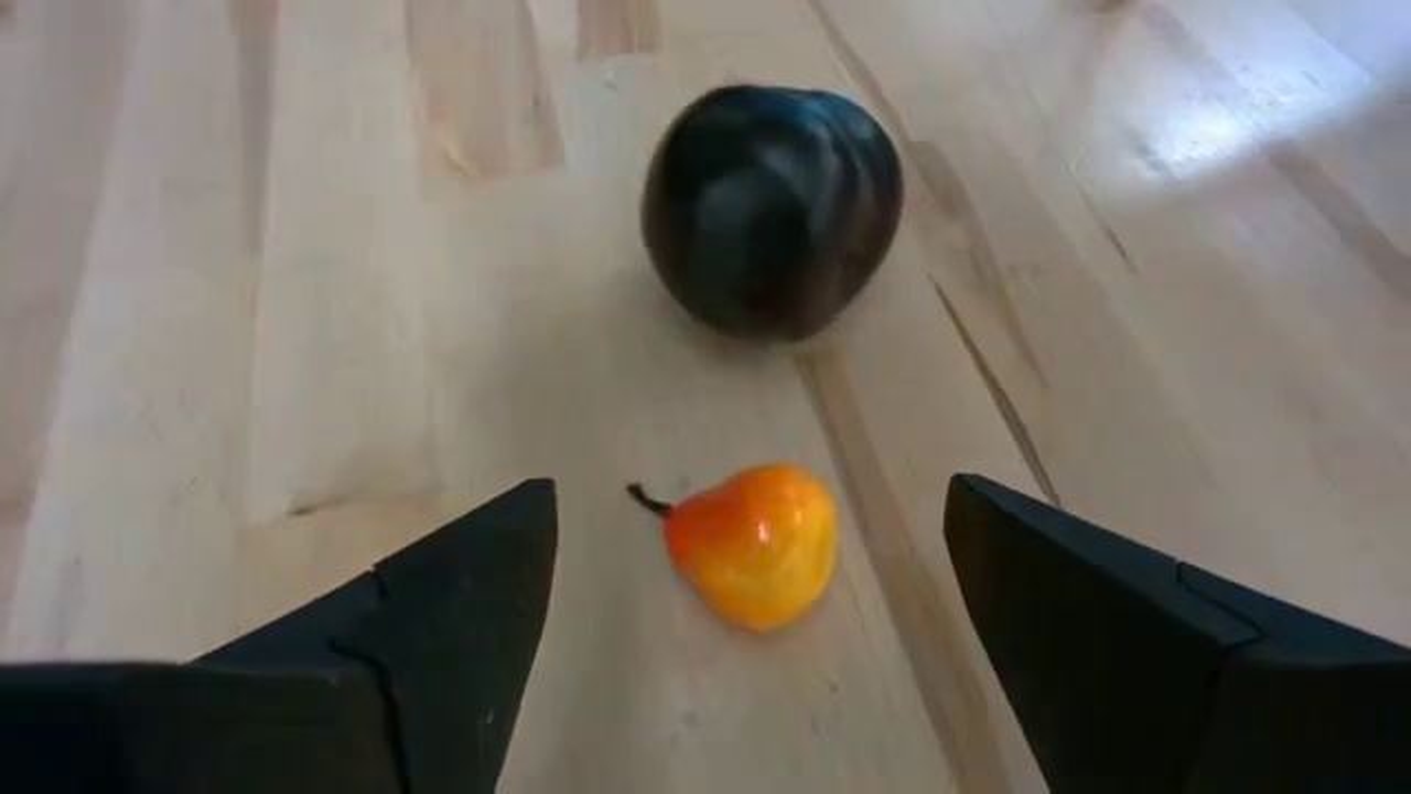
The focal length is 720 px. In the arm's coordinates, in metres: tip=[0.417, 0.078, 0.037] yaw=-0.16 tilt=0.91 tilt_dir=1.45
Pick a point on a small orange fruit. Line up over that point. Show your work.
Small orange fruit: at (752, 530)
Where the gripper would land: (765, 570)
Offset right in the image ≈ -0.002 m
Offset up in the image ≈ 0.007 m
Image right, in the arm's axes = (cos(yaw), sin(yaw)) = (cos(-0.16), sin(-0.16)) = (0.987, -0.159)
Image up, in the arm's axes = (-sin(yaw), cos(yaw)) = (0.159, 0.987)
Move = offset right × image right + offset up × image up = -0.002 × (0.987, -0.159) + 0.007 × (0.159, 0.987) = (-0.001, 0.007) m
Goal = tip + move = (0.417, 0.078) + (-0.001, 0.007) = (0.416, 0.085) m
Distance to move = √((-0.001)² + 0.007²) = 0.007 m
Lined up before moving (within 0.02 m)? 0.007 < 0.02, so yes
